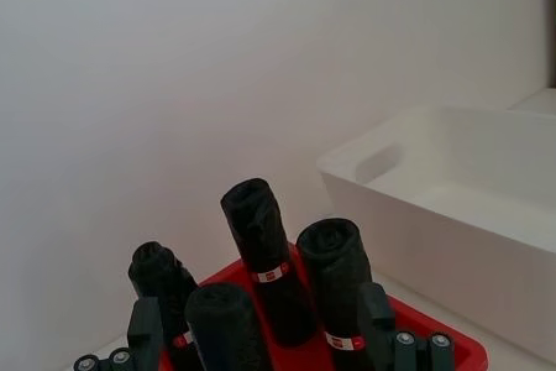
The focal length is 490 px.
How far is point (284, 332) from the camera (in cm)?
44.2
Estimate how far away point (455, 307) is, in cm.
42.3
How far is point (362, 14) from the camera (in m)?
0.625
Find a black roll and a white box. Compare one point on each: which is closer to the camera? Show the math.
Black roll: at (250, 205), depth ~ 39.4 cm
White box: at (497, 212), depth ~ 54.6 cm
Depths: 39.4 < 54.6
Closer: black roll
